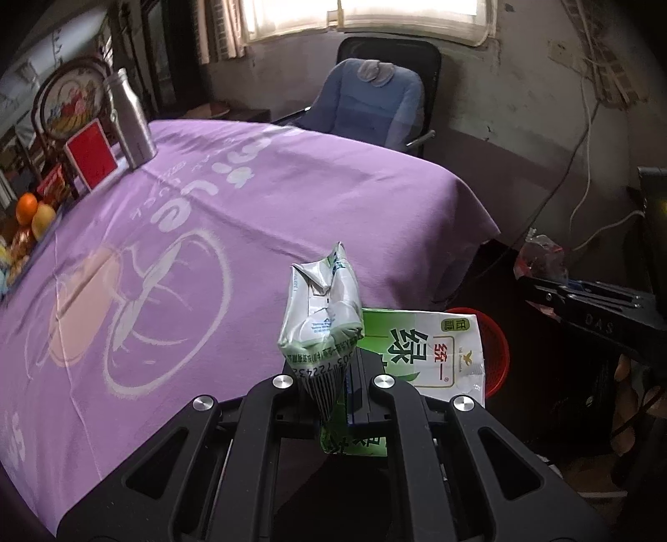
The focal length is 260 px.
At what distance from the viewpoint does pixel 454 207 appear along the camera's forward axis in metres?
0.226

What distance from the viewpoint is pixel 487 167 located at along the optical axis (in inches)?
32.49

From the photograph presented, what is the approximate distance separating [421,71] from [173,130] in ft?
2.195

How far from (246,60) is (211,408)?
1612 millimetres

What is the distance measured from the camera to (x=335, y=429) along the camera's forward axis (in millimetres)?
91

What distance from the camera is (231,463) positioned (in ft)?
0.139

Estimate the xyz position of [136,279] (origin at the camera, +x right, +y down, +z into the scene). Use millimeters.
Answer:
(-191, 11, 194)

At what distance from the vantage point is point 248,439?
0.171ft

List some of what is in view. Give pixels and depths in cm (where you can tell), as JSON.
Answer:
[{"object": "table", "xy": [250, 200], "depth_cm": 24.3}, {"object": "basket", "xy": [496, 350], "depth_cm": 47.1}, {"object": "blue-cushioned office chair", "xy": [371, 104], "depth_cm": 69.0}, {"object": "crumpled green tea carton", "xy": [329, 334], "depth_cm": 7.3}, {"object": "steel bottle", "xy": [131, 121]}, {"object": "red box", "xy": [92, 159]}]

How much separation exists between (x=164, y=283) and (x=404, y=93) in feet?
2.364

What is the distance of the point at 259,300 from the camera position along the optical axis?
0.547 ft

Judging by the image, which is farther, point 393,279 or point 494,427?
point 393,279

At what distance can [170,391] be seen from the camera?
13.0 centimetres

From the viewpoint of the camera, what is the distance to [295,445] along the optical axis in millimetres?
117

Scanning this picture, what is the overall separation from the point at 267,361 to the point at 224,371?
29 mm

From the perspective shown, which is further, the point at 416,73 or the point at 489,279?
the point at 489,279

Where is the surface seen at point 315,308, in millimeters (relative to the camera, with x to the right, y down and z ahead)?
(-6, 14, 87)

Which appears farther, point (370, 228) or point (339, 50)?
point (339, 50)
